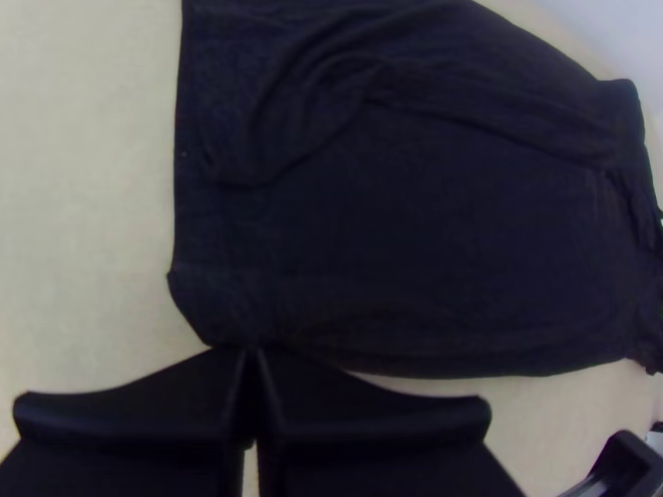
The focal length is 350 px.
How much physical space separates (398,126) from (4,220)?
0.257 meters

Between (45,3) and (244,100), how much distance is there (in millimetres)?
220

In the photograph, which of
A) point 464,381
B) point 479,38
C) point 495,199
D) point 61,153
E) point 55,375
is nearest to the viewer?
point 55,375

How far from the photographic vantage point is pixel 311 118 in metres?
0.200

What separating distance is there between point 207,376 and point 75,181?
16.0cm

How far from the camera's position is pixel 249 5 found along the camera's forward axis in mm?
206

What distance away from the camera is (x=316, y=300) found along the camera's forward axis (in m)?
0.181

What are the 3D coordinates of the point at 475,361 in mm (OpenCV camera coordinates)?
(100, 72, 209)

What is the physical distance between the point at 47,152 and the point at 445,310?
0.263m

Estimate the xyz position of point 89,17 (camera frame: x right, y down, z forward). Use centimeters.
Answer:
(-16.9, -18.2, 17.1)

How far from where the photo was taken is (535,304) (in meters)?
0.231

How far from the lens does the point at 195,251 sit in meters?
0.168

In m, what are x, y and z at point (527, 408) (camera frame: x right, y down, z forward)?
(0.161, 0.119, 0.219)

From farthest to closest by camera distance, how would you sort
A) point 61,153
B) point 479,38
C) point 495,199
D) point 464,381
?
point 479,38, point 495,199, point 464,381, point 61,153

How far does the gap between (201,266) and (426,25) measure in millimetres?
274

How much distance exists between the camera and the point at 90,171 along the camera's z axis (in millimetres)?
157

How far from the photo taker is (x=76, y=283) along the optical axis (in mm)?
145

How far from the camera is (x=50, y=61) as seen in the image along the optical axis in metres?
0.157

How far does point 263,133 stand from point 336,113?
50mm

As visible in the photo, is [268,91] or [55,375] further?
[268,91]

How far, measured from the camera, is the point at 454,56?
10.04 inches

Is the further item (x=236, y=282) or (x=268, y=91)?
(x=268, y=91)

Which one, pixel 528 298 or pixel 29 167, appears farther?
pixel 528 298
